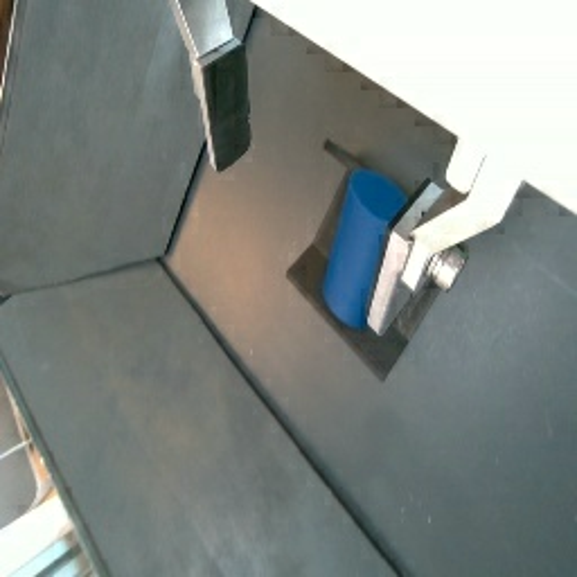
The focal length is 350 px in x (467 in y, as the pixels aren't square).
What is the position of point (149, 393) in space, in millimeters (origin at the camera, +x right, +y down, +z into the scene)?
(-155, 93, 412)

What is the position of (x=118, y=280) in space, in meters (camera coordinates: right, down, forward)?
(-0.220, -0.008, 0.472)

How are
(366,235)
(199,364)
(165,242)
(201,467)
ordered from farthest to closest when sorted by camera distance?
(165,242)
(199,364)
(201,467)
(366,235)

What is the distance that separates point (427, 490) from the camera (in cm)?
33.2

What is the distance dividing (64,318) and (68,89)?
0.211m

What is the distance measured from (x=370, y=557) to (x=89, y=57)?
48.9 centimetres

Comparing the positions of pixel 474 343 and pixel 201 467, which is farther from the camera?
pixel 201 467

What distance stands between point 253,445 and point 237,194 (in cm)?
21.5

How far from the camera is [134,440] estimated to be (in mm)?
392

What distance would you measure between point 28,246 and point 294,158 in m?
0.349

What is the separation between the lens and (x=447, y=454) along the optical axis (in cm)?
32.1

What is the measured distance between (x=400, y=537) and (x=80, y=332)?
41.2 centimetres

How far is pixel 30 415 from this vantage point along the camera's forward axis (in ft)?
1.313

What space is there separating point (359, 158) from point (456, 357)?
0.540 feet

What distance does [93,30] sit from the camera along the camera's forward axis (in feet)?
1.203

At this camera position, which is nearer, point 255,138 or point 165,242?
point 255,138

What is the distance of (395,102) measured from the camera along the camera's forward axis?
32.2 cm

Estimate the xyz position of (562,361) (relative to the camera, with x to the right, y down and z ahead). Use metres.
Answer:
(0.220, 0.043, 0.274)

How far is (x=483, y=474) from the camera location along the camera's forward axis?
0.307m

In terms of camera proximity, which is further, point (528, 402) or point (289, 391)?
point (289, 391)

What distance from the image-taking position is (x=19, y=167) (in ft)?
1.334

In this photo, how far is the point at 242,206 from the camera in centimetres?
41.2

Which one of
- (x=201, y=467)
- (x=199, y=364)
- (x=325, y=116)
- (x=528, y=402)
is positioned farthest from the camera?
(x=199, y=364)
